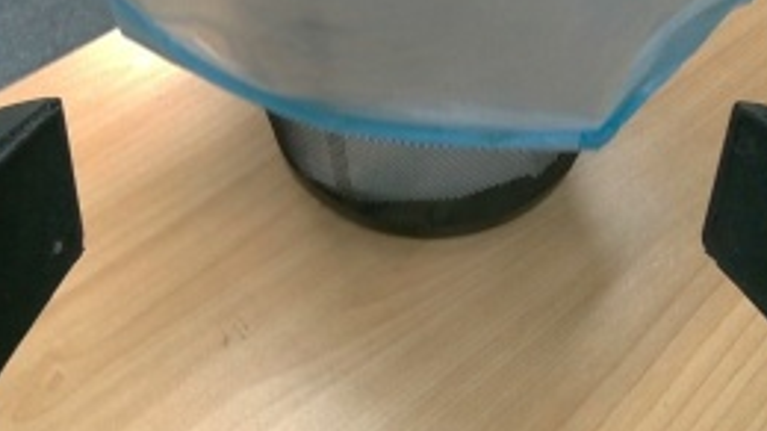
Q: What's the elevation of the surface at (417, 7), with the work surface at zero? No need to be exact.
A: It's 19 cm up.
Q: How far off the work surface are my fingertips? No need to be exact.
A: I'd estimate 22 cm.
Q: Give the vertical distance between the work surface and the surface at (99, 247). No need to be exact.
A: Its height is 0 cm.
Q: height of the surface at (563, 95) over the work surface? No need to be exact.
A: Its height is 14 cm.
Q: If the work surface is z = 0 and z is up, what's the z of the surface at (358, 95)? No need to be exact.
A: Its height is 14 cm.
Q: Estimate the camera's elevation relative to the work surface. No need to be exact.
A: The camera is at 31 cm.
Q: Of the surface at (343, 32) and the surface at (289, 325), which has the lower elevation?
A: The surface at (289, 325) is lower.
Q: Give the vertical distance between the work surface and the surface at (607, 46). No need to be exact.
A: It's 17 cm up.
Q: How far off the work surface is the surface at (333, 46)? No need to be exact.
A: It's 17 cm up.
